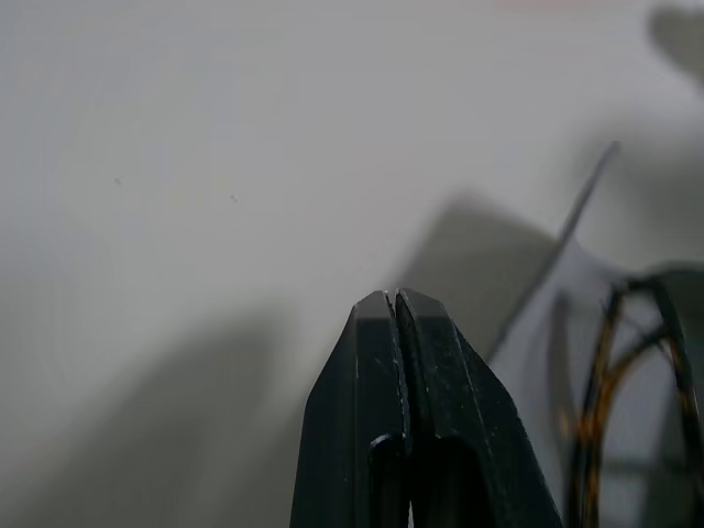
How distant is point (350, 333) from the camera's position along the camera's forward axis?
0.08 metres

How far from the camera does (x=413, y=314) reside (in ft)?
0.26

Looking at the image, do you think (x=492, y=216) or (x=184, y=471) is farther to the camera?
(x=492, y=216)

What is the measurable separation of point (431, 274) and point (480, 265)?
19mm

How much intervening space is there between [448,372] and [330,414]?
0.062 ft

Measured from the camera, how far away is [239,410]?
4.55 inches

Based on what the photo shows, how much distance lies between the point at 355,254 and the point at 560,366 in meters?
0.07

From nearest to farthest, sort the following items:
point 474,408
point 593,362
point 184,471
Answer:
1. point 474,408
2. point 184,471
3. point 593,362

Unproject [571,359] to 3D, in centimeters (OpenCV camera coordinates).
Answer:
(7.1, 3.0, 14.0)

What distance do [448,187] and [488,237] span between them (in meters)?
0.03

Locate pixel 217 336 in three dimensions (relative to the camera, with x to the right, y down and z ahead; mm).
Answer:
(-38, 20, 124)

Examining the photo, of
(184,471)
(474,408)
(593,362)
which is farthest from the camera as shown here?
(593,362)

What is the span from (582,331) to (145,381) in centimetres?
13.6

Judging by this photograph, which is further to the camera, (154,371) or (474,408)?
(154,371)

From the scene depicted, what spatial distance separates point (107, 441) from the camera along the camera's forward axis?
0.11m

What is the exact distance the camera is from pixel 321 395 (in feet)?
0.22

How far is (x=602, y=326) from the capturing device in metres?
0.15

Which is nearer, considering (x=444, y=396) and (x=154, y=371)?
(x=444, y=396)

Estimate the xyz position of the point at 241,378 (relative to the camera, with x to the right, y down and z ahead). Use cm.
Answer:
(-3.0, 3.1, 12.0)

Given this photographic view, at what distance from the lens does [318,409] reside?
6.5cm

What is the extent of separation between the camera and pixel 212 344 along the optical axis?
12.2cm

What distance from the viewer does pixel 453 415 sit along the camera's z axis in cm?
6.0

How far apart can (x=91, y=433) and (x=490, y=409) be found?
3.85 inches
